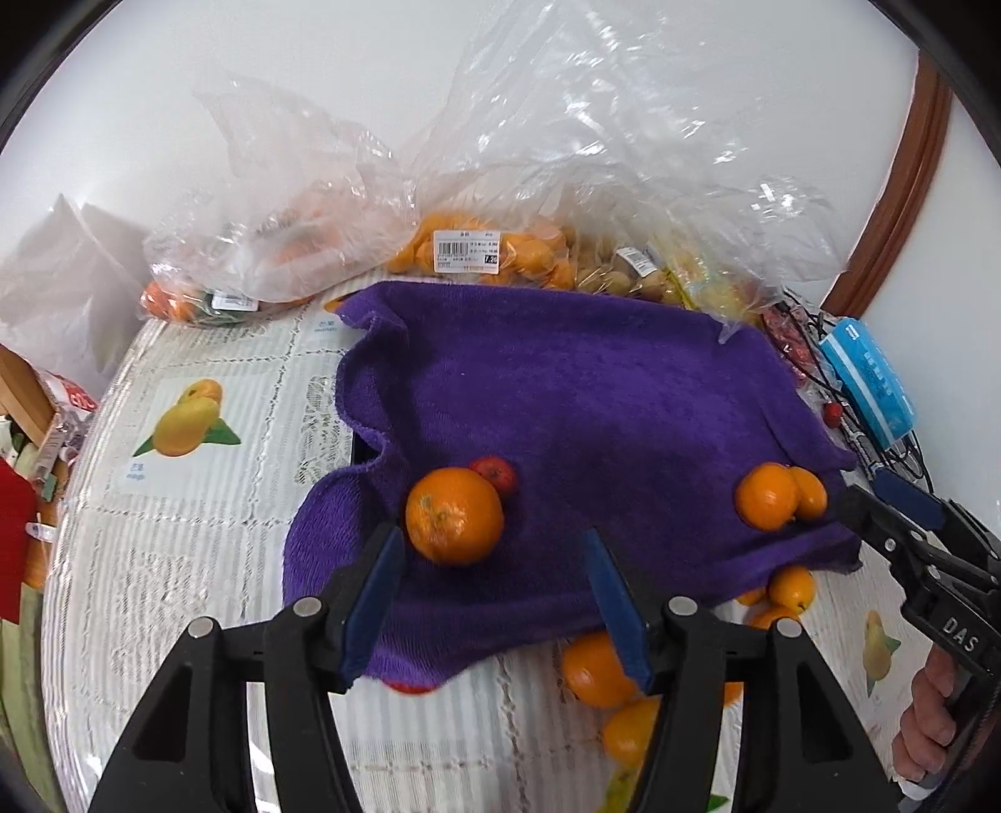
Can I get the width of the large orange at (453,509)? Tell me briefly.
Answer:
4.1 cm wide.
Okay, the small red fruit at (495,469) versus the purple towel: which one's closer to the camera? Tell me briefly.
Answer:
Going with the small red fruit.
